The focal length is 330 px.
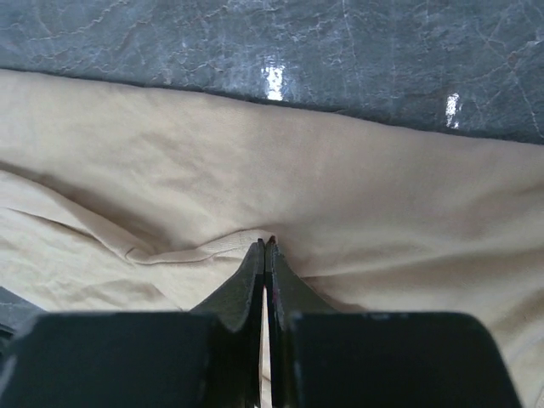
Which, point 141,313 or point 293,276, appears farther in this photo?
point 293,276

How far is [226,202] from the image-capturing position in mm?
164

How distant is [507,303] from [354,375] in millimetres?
140

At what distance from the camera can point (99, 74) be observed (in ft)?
0.615

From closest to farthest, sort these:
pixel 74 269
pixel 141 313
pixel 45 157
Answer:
pixel 141 313, pixel 45 157, pixel 74 269

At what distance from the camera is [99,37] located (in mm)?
178

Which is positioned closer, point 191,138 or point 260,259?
point 260,259

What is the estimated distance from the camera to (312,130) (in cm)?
14.2

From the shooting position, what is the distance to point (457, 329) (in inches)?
1.28

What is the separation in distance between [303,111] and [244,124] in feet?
0.091

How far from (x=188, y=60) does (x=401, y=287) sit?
0.149 meters

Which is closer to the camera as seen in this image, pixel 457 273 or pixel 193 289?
pixel 457 273

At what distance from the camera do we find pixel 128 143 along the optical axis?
18.7cm

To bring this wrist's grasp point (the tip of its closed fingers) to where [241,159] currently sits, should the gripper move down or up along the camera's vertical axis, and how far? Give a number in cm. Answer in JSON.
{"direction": "up", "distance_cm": 4.2}

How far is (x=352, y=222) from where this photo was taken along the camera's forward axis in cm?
14.4

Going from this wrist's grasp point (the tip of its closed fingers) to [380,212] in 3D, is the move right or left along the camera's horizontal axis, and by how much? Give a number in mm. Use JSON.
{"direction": "right", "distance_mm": 48}

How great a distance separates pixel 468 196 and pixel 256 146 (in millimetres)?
90

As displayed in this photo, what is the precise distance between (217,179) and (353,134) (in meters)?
0.068

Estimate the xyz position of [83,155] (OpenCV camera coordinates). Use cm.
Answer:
(-11.5, -3.0, 20.4)

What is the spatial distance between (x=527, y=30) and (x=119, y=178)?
202mm

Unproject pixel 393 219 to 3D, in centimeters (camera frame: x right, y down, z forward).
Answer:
(5.1, 0.6, 13.7)

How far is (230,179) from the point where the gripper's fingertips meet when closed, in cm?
3.9

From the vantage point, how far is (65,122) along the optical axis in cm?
20.0

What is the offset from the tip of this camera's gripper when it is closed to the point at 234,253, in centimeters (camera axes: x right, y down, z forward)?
(-1.7, 0.4, 2.1)

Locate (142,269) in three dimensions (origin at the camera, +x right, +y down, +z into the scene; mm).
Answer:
(-75, 38, 194)

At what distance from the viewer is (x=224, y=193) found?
164 millimetres

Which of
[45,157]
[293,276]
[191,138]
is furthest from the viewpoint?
[45,157]
